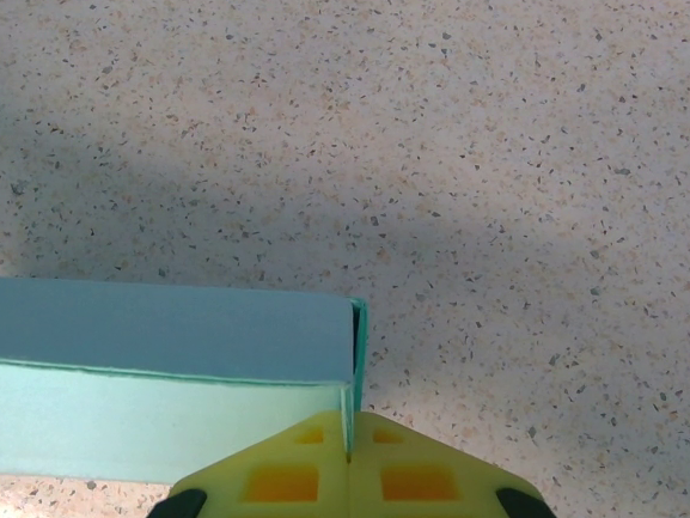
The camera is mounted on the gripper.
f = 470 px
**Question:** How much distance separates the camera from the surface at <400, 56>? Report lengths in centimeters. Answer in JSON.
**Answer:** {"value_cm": 23.5}

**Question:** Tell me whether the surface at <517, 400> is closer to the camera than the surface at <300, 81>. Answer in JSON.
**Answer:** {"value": true}

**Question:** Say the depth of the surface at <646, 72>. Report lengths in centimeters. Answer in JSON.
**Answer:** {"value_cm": 23.5}

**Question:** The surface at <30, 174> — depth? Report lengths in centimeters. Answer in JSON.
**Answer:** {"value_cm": 21.9}

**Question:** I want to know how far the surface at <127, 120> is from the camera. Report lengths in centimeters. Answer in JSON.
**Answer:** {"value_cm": 22.6}

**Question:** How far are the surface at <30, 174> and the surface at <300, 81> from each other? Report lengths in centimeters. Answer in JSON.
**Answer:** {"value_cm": 13.6}

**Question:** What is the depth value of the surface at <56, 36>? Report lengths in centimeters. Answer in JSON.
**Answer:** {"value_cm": 23.7}

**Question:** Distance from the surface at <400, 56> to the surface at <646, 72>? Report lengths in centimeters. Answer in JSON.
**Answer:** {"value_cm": 12.4}

